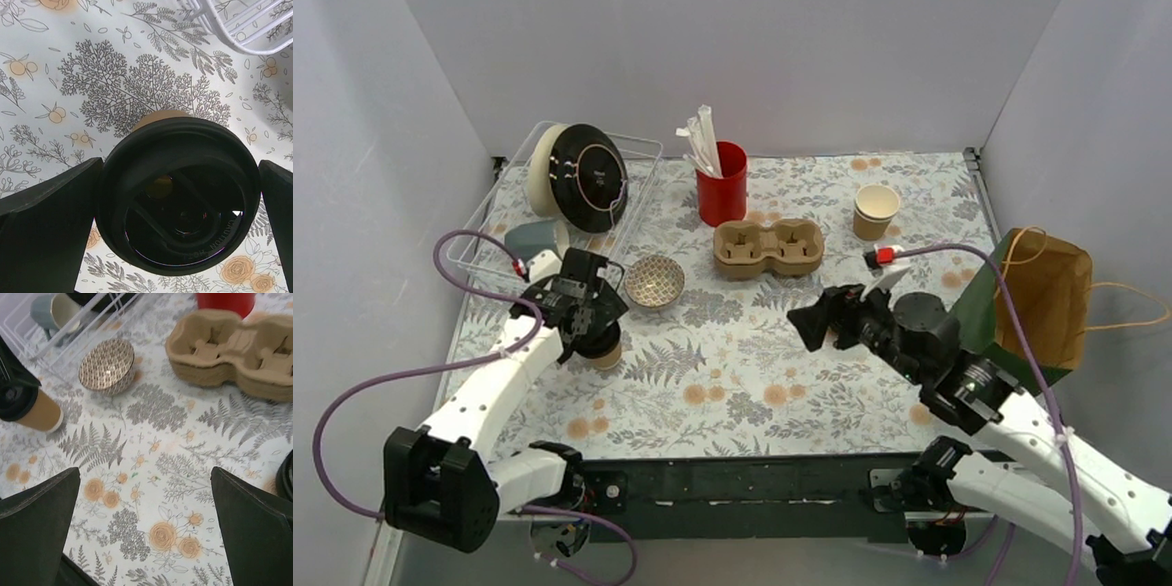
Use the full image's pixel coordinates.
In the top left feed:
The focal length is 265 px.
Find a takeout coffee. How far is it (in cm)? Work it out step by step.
Pixel: (178, 202)
Endpoints: (149, 271), (205, 120)
Span in the image = √((205 − 149)² + (271 − 120)²) = 161 px
True span ≈ 8.6 cm
Depth = focal length × true span ÷ span in the image = 265 × 8.6 ÷ 161 = 14.2 cm
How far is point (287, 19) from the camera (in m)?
0.232
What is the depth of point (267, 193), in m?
0.137
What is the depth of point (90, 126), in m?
0.232
